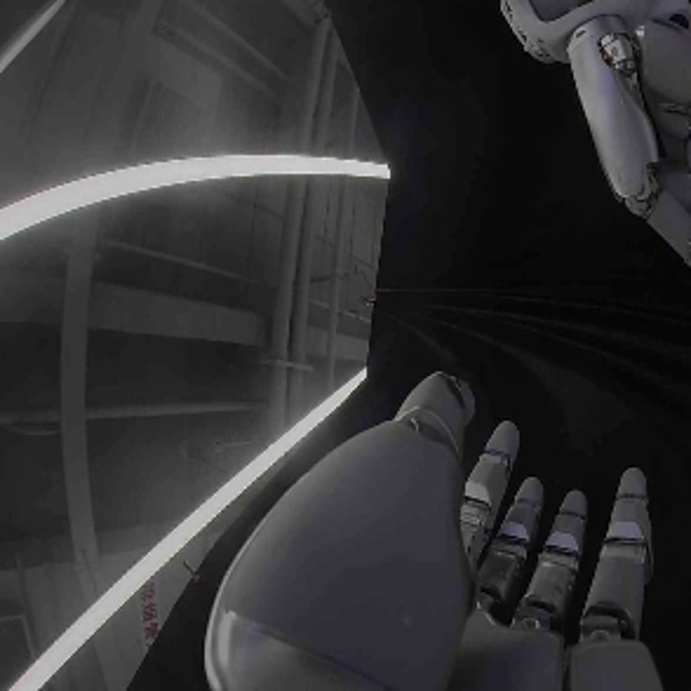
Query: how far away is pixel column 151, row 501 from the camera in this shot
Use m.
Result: 2.17 metres
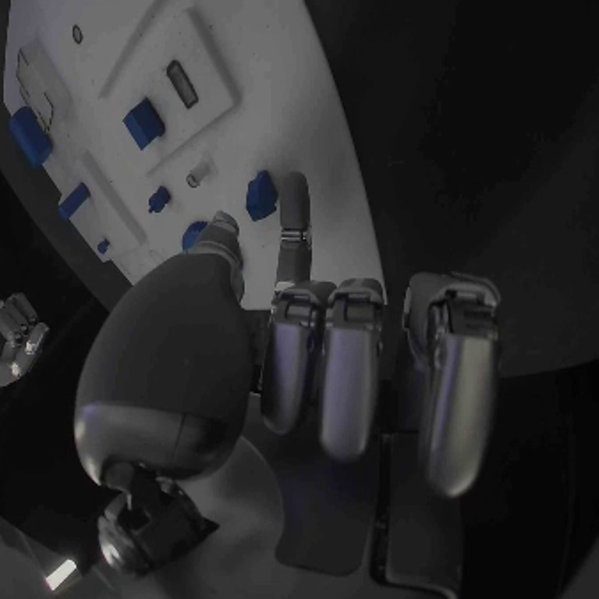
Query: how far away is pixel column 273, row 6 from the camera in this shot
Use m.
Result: 0.08 metres
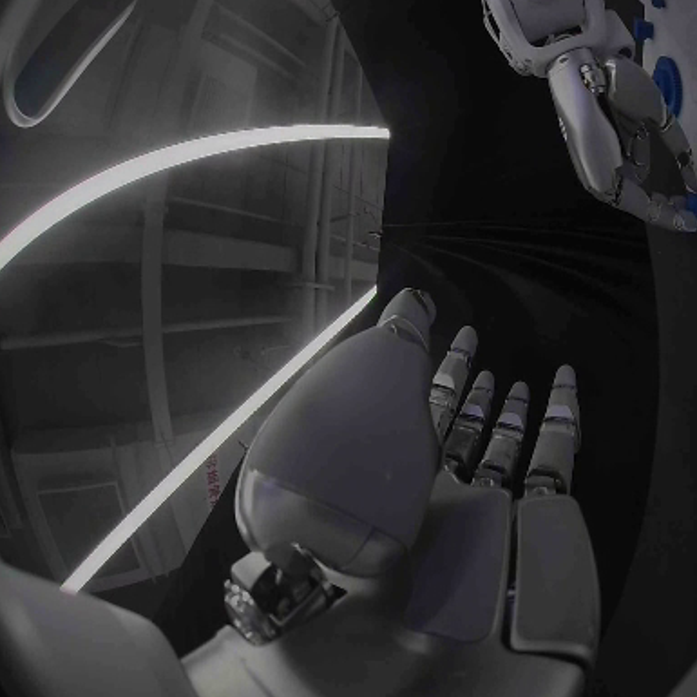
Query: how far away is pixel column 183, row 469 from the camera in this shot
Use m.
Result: 1.41 metres
